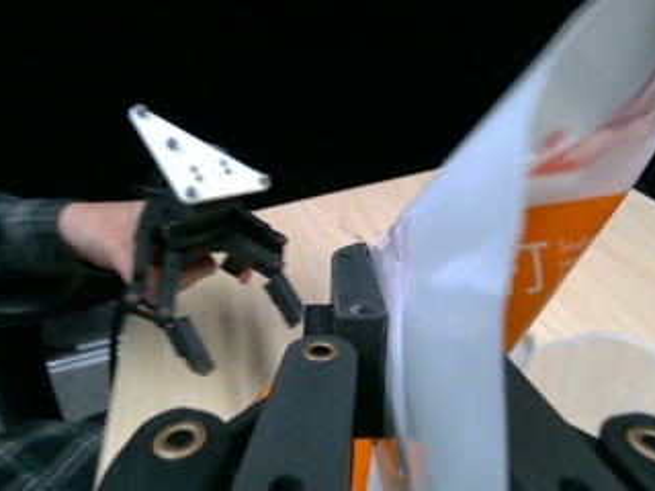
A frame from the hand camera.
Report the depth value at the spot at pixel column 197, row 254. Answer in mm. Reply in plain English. 328 mm.
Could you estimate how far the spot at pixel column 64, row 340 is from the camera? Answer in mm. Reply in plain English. The depth is 1242 mm.
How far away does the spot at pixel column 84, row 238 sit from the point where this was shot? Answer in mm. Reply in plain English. Around 346 mm.
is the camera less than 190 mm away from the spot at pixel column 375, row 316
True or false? True.
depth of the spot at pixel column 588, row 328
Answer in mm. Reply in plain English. It's 369 mm away.
